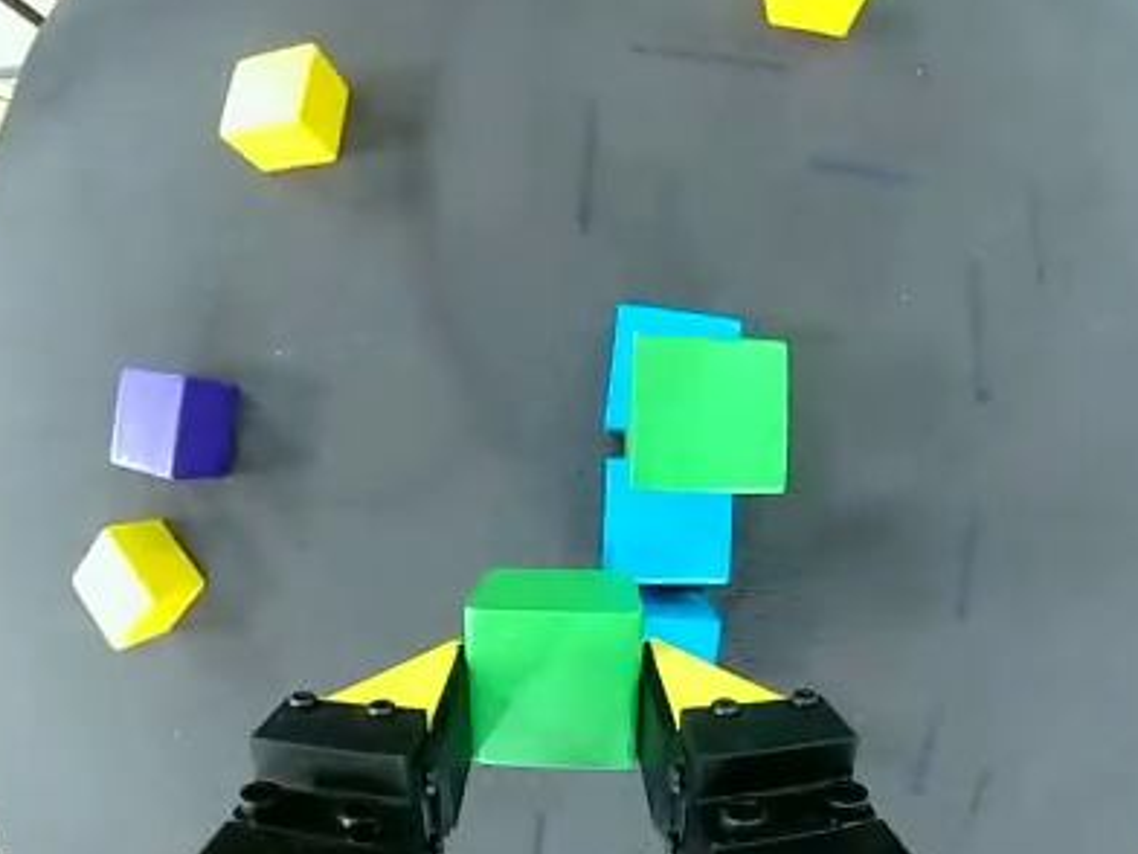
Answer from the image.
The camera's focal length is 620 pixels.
Prompt: Tapping the green cube at x=709, y=416 on its left side as the camera sees it: will that move the green cube at x=709, y=416 away from the purple cube at x=172, y=419?
Response: yes

Prompt: If the purple cube at x=172, y=419 is to end up where the green cube at x=709, y=416 is now, must it go right or left in the camera view?
Response: right

